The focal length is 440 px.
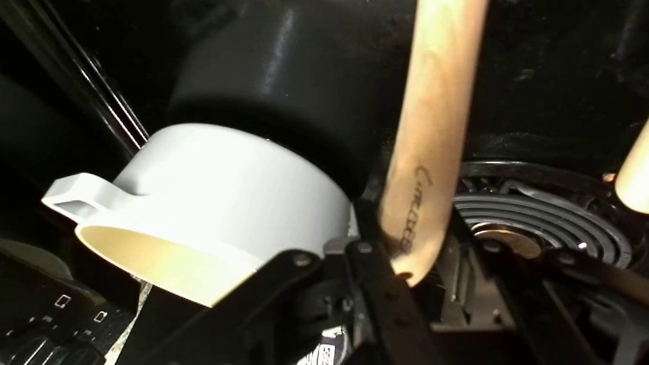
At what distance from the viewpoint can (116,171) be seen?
469mm

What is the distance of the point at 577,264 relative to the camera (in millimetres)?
116

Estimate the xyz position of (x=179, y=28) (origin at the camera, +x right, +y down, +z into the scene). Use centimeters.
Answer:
(-9.7, -10.4, 29.7)

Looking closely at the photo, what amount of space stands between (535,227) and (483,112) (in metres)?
0.13

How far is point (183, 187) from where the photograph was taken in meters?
0.32

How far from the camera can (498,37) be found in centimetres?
22.7

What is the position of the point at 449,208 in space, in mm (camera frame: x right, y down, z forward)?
(42, 9, 147)

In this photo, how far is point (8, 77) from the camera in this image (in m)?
0.32

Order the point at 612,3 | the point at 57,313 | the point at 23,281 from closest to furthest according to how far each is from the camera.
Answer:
1. the point at 612,3
2. the point at 23,281
3. the point at 57,313

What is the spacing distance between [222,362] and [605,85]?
23.9cm

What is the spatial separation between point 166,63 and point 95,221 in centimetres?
12.9

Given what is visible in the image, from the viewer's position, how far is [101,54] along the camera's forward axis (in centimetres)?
35.2

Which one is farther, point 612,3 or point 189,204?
point 189,204

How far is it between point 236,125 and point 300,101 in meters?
0.09

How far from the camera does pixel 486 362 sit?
0.09 m

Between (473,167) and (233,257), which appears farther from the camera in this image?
(473,167)

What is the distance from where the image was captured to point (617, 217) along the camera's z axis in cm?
31.8

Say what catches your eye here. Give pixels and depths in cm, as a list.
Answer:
- handle (437, 92): 13.2 cm
